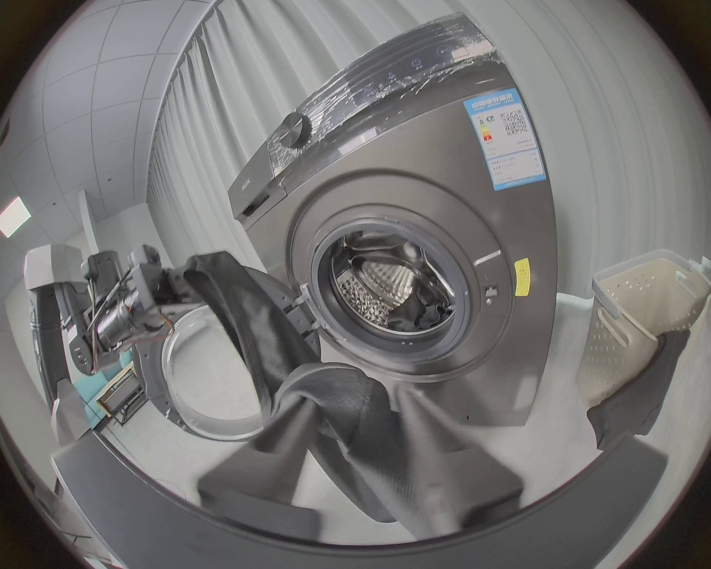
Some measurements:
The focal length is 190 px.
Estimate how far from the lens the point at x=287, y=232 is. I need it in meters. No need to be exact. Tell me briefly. Seen from the camera, the point at x=287, y=232 lies at a depth of 0.37 meters.
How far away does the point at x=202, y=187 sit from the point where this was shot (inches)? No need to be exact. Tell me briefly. From where the picture was taken, the point at x=202, y=187 is about 49 inches away.
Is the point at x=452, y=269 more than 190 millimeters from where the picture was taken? yes
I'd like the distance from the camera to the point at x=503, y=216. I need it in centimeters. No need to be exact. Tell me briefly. The range from the camera to the point at x=503, y=216 is 19 centimeters.
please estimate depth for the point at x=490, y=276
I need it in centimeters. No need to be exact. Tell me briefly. From the lens, the point at x=490, y=276 is about 24 centimeters away.
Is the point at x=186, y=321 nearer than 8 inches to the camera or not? no
